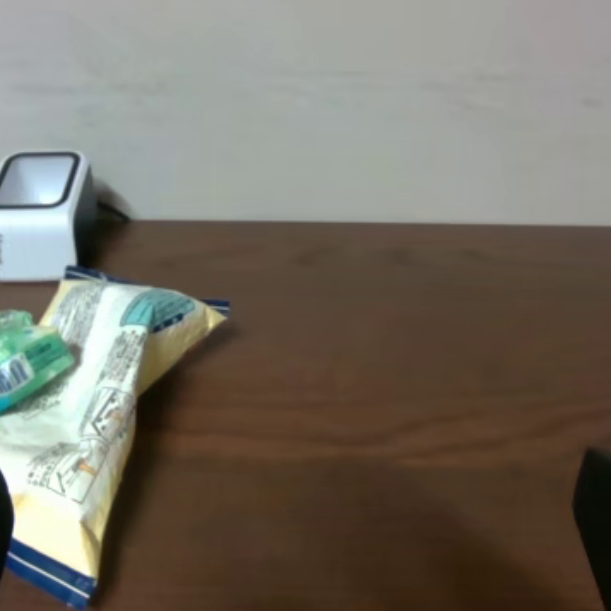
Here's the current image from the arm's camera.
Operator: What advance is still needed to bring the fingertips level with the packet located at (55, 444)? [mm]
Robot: I'd say 145 mm.
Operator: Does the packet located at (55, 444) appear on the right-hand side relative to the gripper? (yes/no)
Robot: No.
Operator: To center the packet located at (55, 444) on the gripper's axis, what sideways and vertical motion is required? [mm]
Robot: Shift 111 mm left and 102 mm down.
